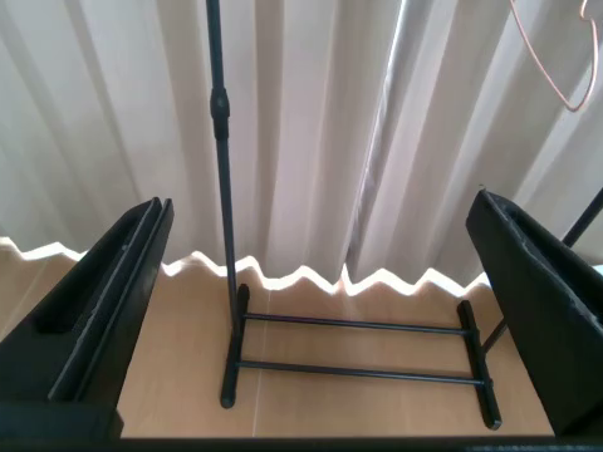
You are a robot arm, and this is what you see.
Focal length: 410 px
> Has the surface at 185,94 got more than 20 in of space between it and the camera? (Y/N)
Y.
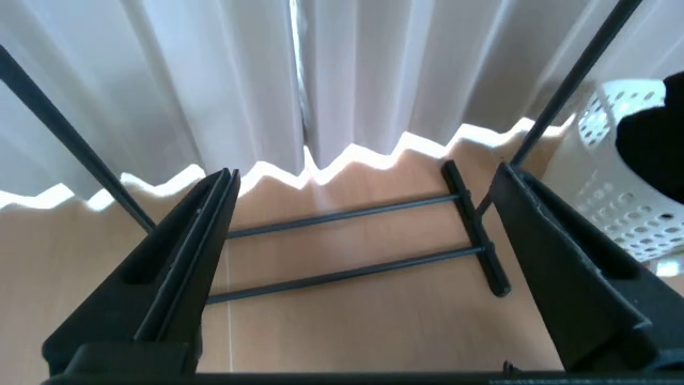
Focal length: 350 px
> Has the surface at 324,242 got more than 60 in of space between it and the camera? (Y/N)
N.
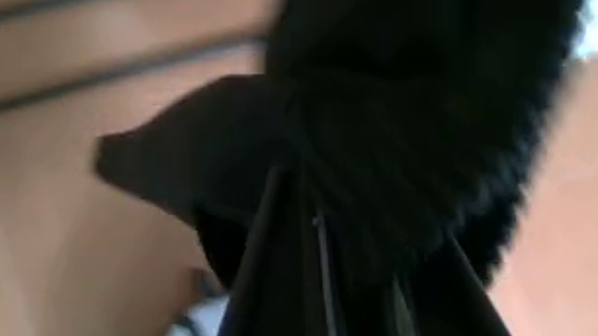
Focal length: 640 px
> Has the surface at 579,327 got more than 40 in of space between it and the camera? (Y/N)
Y.
